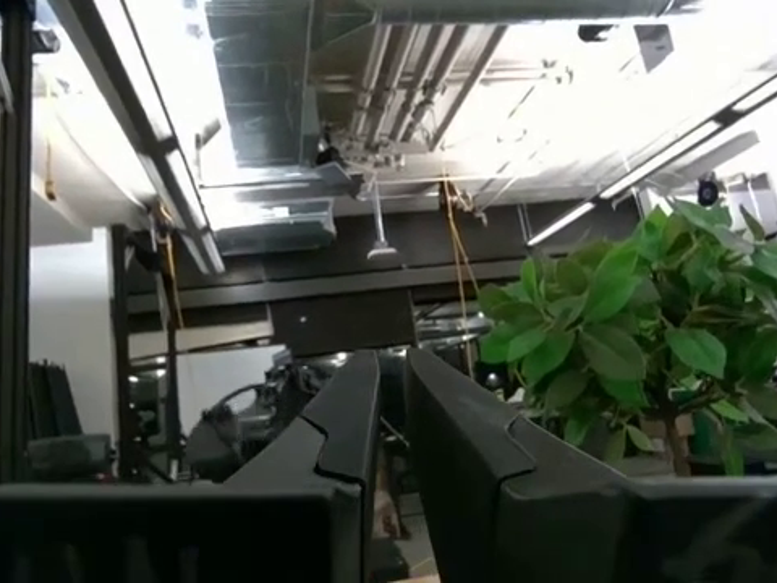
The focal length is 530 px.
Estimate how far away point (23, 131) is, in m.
0.762
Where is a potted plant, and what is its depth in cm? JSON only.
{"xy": [648, 324], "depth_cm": 33.6}
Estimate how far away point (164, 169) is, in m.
2.736
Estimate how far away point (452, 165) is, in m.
4.242
